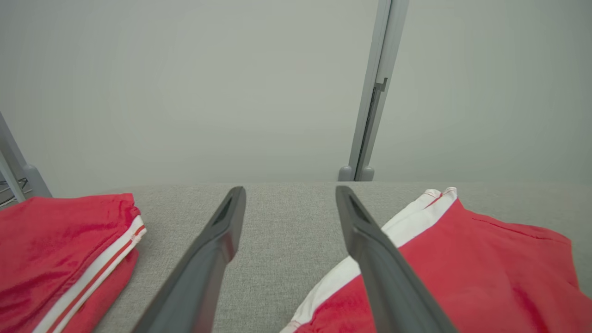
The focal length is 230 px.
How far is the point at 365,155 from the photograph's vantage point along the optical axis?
0.721m

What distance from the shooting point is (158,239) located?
25.1cm

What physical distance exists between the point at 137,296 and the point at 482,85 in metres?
0.881

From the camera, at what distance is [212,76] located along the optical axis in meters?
0.567

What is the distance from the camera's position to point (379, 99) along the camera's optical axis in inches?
24.97

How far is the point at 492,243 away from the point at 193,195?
0.380 metres

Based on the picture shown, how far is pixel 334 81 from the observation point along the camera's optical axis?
60.0 cm

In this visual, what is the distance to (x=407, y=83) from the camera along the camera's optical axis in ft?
2.024

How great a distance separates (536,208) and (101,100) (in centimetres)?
95.8

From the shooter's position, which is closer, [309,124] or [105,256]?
[105,256]

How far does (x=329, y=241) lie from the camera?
25.8 centimetres

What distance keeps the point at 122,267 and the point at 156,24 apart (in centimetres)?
55.1

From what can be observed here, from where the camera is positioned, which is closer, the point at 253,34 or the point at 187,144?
the point at 253,34

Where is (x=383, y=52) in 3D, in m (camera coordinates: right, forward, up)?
(0.222, 0.579, 0.320)

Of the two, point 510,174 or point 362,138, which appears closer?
point 362,138

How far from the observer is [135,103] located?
58.1cm

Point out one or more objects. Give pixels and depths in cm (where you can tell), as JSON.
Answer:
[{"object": "garment", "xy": [485, 273]}, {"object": "vertical post", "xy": [374, 92], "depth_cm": 63.7}]

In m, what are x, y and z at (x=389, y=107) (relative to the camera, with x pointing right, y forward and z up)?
(0.263, 0.646, 0.198)
